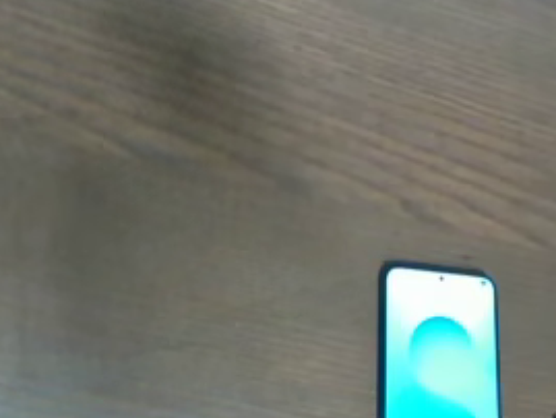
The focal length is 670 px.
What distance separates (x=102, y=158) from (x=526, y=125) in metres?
0.29

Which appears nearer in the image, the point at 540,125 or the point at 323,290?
the point at 323,290

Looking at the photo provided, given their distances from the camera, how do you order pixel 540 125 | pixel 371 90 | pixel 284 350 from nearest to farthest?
pixel 284 350 → pixel 371 90 → pixel 540 125

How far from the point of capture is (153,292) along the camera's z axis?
357 millimetres

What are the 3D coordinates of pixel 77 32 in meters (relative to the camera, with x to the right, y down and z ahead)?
(-0.116, -0.102, 0.383)

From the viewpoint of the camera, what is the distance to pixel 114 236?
358 millimetres

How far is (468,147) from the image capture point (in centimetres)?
45.0

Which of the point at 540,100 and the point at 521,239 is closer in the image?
the point at 521,239

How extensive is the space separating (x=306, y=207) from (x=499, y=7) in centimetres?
22.2

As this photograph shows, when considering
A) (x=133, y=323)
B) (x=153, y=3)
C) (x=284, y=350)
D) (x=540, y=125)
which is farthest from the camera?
(x=540, y=125)

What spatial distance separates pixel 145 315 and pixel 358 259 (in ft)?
0.43

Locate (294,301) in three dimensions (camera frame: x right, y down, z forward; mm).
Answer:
(9, 52, 382)

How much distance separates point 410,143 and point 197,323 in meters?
0.18

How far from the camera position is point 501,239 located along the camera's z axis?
17.27 inches

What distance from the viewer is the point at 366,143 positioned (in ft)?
1.40

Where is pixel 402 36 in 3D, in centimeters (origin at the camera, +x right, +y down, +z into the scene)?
(8.2, -11.5, 45.8)

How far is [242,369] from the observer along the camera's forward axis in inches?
14.22

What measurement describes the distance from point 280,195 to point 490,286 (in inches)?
5.57

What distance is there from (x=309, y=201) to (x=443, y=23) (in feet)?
0.56

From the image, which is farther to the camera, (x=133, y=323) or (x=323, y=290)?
(x=323, y=290)

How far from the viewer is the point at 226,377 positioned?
0.36 m

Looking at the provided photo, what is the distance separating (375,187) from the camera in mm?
419

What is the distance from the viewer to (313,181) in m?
0.41
